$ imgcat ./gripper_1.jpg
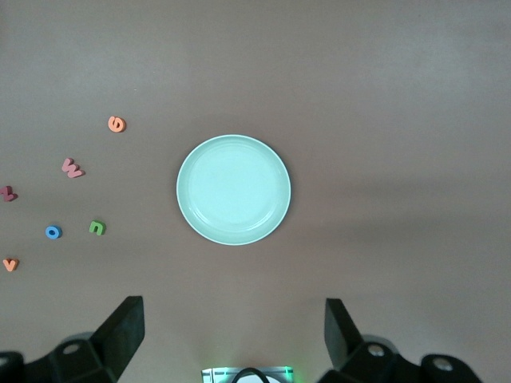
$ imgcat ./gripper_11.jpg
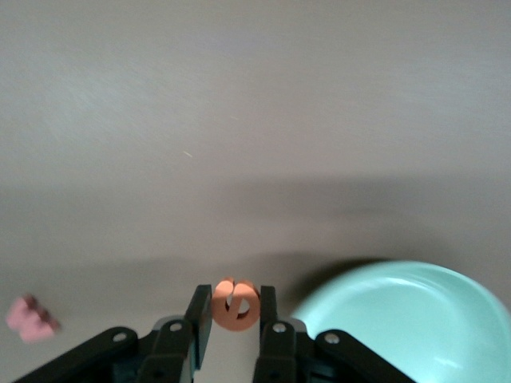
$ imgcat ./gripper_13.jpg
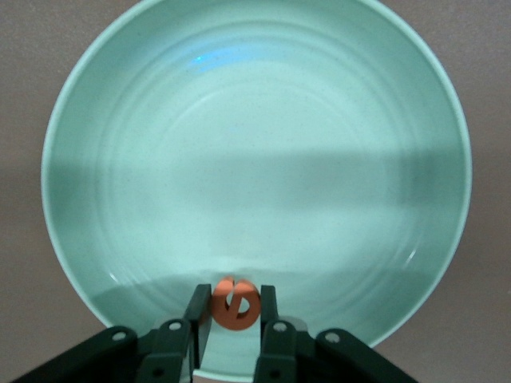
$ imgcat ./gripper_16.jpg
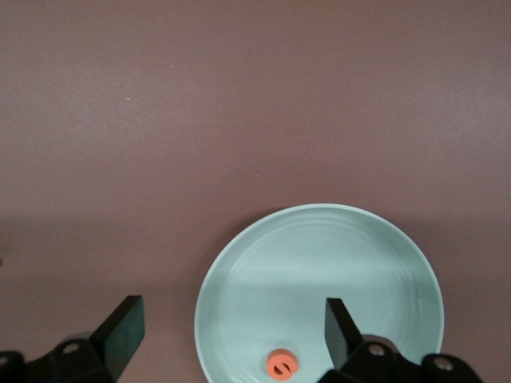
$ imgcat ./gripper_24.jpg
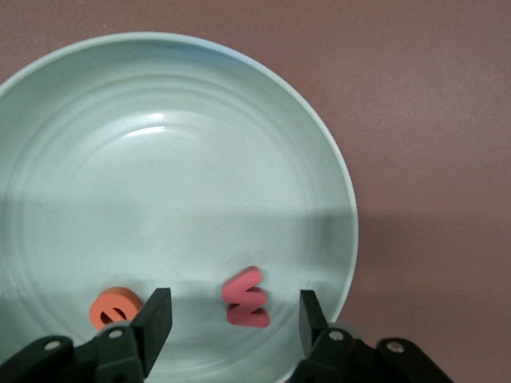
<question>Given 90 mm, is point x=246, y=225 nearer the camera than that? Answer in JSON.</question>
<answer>{"estimate": false}</answer>
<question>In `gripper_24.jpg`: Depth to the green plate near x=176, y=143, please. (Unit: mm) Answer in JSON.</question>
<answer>{"estimate_mm": 166}</answer>
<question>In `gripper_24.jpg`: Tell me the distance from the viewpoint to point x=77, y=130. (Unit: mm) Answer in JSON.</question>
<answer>{"estimate_mm": 158}</answer>
